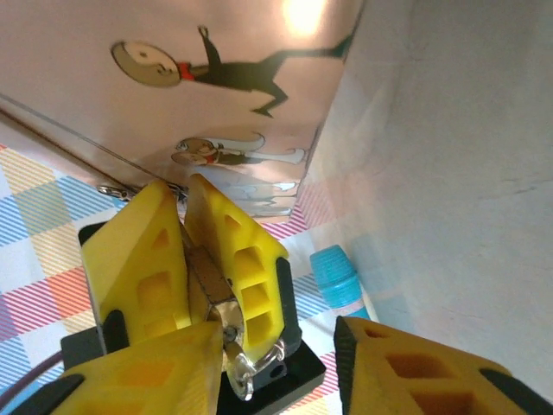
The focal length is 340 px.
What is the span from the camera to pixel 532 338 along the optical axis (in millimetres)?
133

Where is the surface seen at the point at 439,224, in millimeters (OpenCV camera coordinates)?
(84, 8, 170)

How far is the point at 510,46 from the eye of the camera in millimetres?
98

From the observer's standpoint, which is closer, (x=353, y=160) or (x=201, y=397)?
(x=201, y=397)

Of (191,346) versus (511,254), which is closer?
(191,346)

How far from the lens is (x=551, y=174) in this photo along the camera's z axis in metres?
0.099

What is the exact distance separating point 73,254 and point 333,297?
0.550 m

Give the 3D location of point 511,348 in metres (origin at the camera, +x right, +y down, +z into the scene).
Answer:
(0.105, 0.062, 0.148)

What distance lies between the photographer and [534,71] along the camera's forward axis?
94 millimetres

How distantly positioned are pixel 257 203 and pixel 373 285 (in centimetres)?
20.8

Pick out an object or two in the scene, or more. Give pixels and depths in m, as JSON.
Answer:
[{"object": "padlock", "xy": [207, 282], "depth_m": 0.095}, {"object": "key", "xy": [235, 340], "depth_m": 0.097}]

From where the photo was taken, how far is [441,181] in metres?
0.155

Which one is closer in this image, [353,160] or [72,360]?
[72,360]

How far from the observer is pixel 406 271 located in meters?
0.233

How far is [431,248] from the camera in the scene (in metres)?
0.187

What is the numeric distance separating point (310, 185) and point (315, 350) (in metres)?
0.415

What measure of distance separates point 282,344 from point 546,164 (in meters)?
0.101

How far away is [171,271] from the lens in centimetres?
9.7
